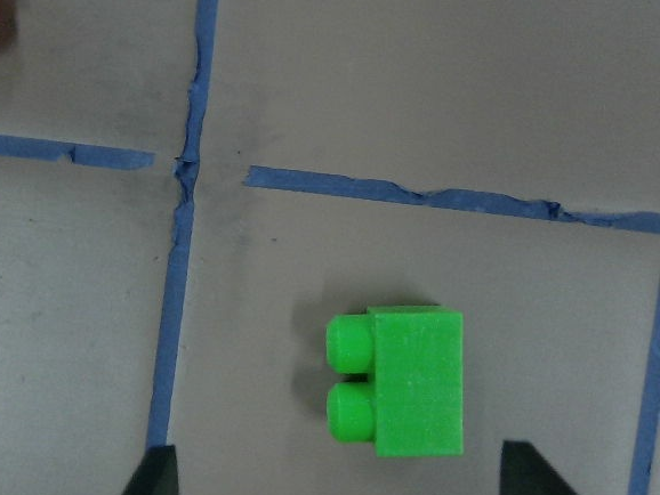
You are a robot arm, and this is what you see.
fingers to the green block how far Roughly 76 mm.
